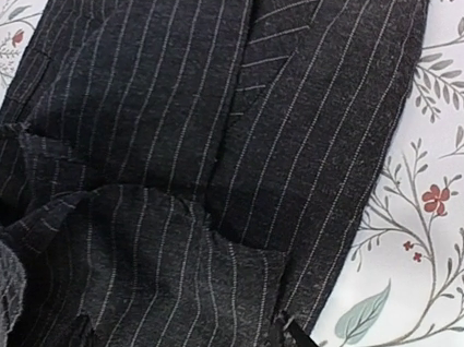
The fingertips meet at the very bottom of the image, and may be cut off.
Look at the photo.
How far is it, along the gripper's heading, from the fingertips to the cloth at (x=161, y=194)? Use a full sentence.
Along the gripper's pointing direction, the cloth at (x=161, y=194) lies ahead of the fingertips by 7.1 cm.
